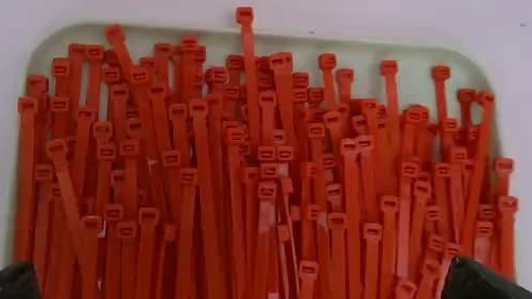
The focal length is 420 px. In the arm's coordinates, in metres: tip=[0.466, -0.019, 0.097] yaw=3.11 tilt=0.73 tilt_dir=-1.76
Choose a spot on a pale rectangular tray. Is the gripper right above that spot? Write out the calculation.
Pale rectangular tray: at (359, 49)
Going straight down, the gripper lands at: (212, 262)
Error right in the picture ≈ 0.085 m
Error up in the picture ≈ 0.118 m
Picture right, in the arm's axes = (cos(yaw), sin(yaw)) = (cos(3.11), sin(3.11)) = (-1.000, 0.032)
Picture up, in the arm's axes = (-sin(yaw), cos(yaw)) = (-0.032, -1.000)
Move = error right × picture right + error up × picture up = 0.085 × (-1.000, 0.032) + 0.118 × (-0.032, -1.000) = (-0.089, -0.115) m
New position = tip + move = (0.466, -0.019) + (-0.089, -0.115) = (0.377, -0.134) m
Distance to move = √((-0.089)² + (-0.115)²) = 0.145 m
Lined up (within 0.02 m)? 0.145 ≥ 0.02, so no
